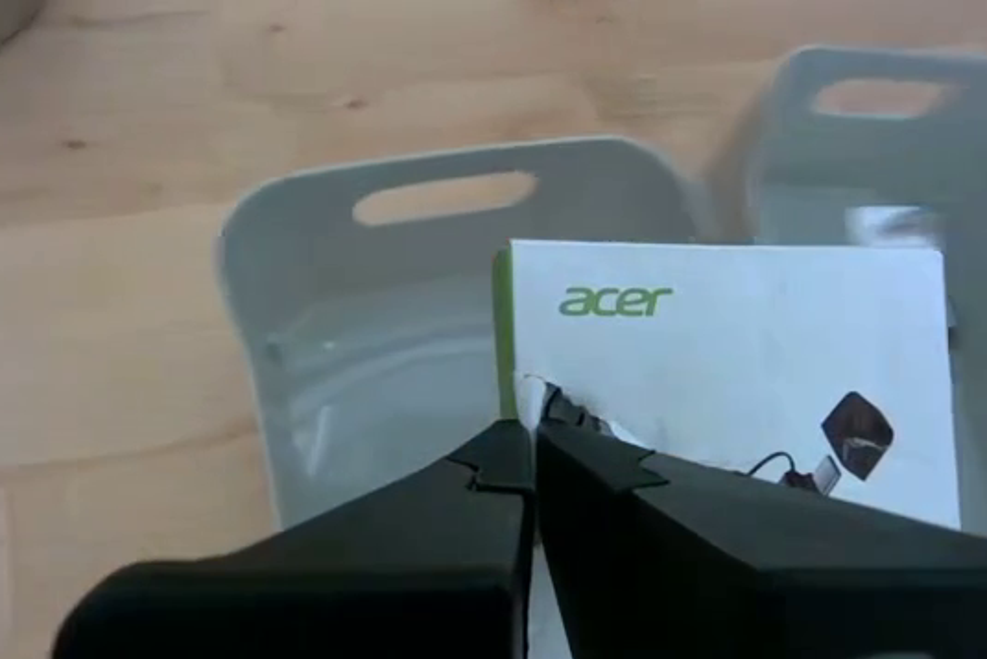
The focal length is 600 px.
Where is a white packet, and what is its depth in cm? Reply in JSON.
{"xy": [738, 370], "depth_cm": 10.8}
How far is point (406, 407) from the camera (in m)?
0.23
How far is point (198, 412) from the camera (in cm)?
21.5
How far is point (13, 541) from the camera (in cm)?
19.3
